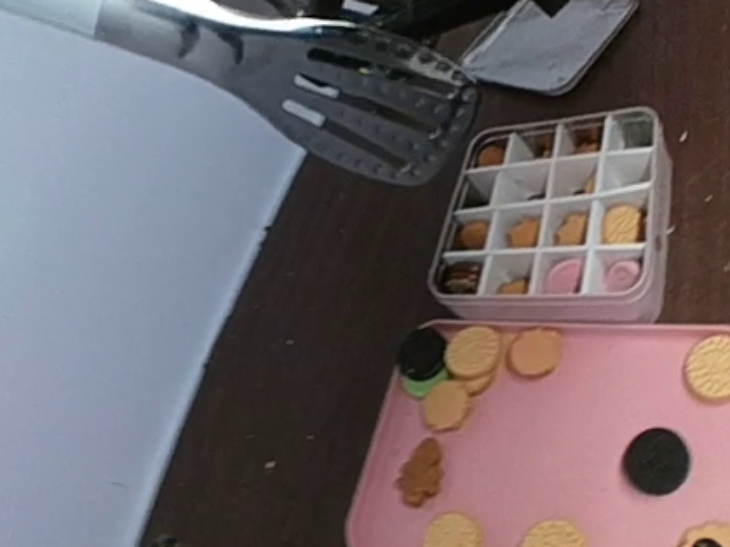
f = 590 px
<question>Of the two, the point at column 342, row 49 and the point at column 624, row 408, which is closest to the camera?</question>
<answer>The point at column 342, row 49.</answer>
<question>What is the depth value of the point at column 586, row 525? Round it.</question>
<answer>0.36 metres.</answer>
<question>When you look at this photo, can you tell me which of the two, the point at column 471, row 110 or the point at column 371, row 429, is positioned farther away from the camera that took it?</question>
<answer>The point at column 371, row 429.</answer>
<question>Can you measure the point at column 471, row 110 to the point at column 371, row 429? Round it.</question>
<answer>0.40 metres.</answer>
